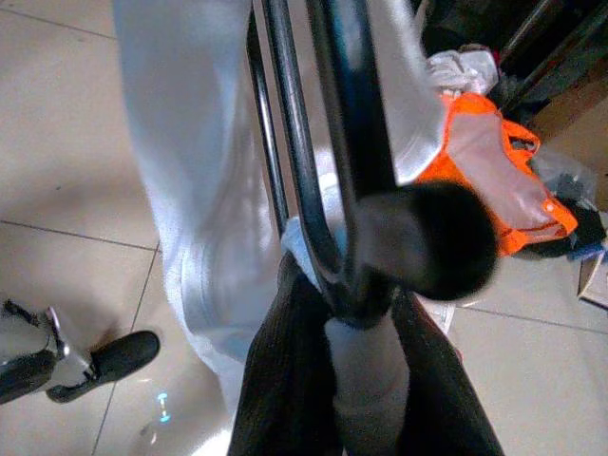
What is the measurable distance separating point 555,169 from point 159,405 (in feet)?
3.255

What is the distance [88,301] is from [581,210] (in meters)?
1.144

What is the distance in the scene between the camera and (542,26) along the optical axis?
0.891 meters

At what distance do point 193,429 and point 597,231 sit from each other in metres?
1.021

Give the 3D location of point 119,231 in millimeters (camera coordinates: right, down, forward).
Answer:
(-387, 14, 807)

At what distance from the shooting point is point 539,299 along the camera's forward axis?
37.24 inches

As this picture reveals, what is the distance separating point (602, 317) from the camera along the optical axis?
3.148ft

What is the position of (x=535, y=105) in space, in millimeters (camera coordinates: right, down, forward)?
(518, -263, 843)

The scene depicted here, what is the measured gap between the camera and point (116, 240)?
0.796m

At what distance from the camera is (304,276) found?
0.072m

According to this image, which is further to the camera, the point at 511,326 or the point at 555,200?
the point at 511,326

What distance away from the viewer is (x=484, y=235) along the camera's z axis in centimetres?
4.9

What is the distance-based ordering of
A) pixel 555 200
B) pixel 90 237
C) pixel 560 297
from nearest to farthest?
1. pixel 555 200
2. pixel 90 237
3. pixel 560 297

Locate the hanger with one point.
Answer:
(304,161)

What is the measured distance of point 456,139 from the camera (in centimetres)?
75.6

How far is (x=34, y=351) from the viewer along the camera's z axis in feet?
1.349

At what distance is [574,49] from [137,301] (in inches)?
38.03

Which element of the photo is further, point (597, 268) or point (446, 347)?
point (597, 268)
